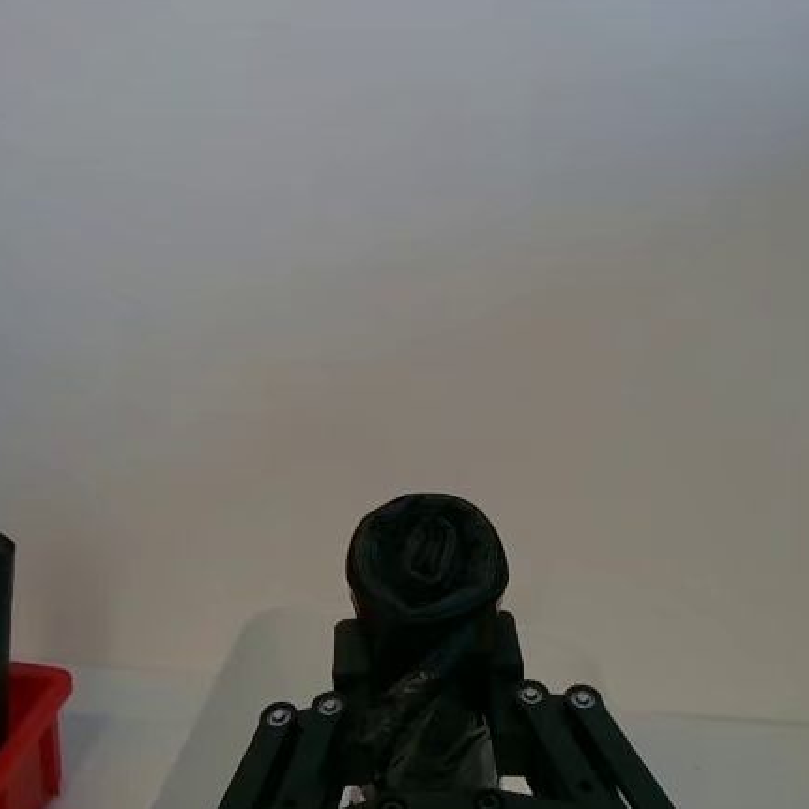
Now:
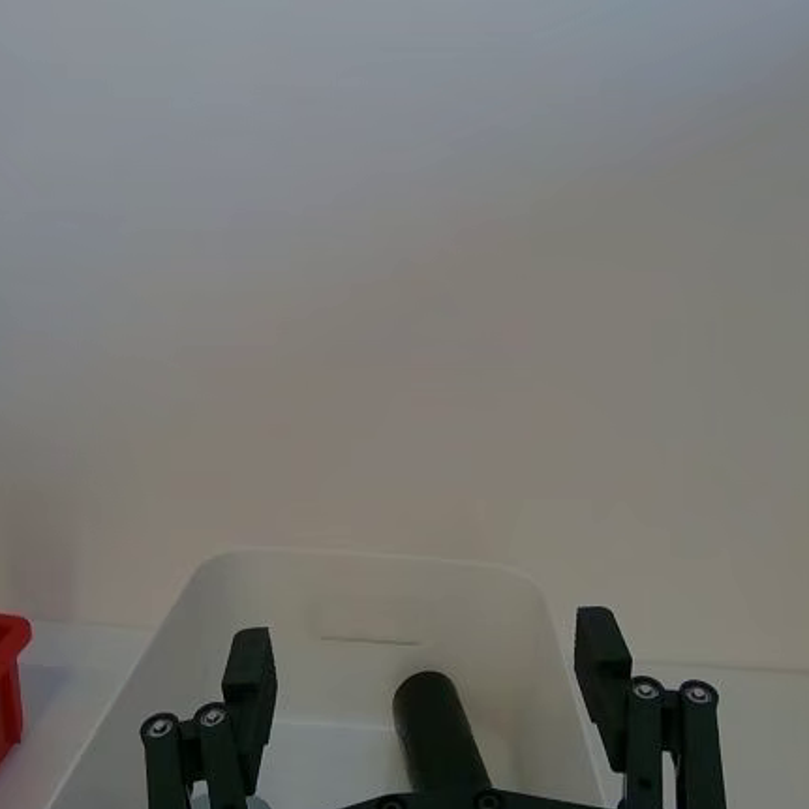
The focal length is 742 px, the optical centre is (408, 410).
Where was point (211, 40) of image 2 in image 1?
[253, 102]
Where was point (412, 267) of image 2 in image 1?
[448, 320]
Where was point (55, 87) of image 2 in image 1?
[101, 148]
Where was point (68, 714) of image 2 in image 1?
[106, 765]
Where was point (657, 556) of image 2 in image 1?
[695, 605]
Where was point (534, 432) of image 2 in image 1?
[569, 481]
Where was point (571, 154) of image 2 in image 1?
[607, 209]
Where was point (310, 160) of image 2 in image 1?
[349, 216]
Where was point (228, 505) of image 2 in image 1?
[263, 553]
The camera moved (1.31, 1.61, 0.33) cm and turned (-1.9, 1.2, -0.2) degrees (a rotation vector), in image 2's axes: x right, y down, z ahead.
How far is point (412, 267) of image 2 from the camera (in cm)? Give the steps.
Match in image 1: (448, 320)
Lens distortion: small
Without the rotation = (448, 320) rotated by (1.9, -1.2, 0.2) degrees = (433, 295)
Shift in y = 295 − 267 = 28 px
Pixels from centre = 295 − 410 = -115 px
Depth = (focal length × move down − pixels from centre × move ahead) ÷ shift = (742 × 1.61 − (-115) × 0.33) ÷ 28 = (1194.62 − (-37.95)) ÷ 28 = 1232.57 ÷ 28 = 44.0 cm
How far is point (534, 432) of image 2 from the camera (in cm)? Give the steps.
Match in image 1: (569, 481)
Lens distortion: small
Without the rotation = (569, 481) rotated by (1.9, -1.2, 0.2) degrees = (552, 457)
Shift in y = 457 − 432 = 25 px
Pixels from centre = 457 − 410 = 47 px
Depth = (focal length × move down − pixels from centre × move ahead) ÷ shift = (742 × 1.61 − 47 × 0.33) ÷ 25 = (1194.62 − 15.51) ÷ 25 = 1179.11 ÷ 25 = 47.2 cm
